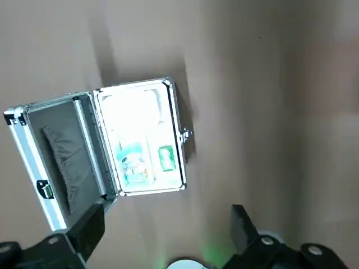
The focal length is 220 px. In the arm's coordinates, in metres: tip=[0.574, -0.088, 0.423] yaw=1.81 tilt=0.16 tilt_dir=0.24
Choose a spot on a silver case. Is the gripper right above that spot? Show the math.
Silver case: pixel (121, 146)
Going straight down, the gripper lands at: (179, 111)
Gap right in the image ≈ -0.136 m
Gap up in the image ≈ -0.072 m
Image right, in the arm's axes = (cos(yaw), sin(yaw)) = (cos(1.81), sin(1.81)) = (-0.237, 0.972)
Image up, in the arm's axes = (-sin(yaw), cos(yaw)) = (-0.972, -0.237)
Move = gap right × image right + gap up × image up = -0.136 × (-0.237, 0.972) + (-0.072) × (-0.972, -0.237) = (0.102, -0.115) m
Target = tip + move = (0.574, -0.088) + (0.102, -0.115) = (0.676, -0.203) m
Distance to move = √(0.102² + (-0.115)²) = 0.154 m
Lined up (within 0.02 m)? 0.154 ≥ 0.02, so no
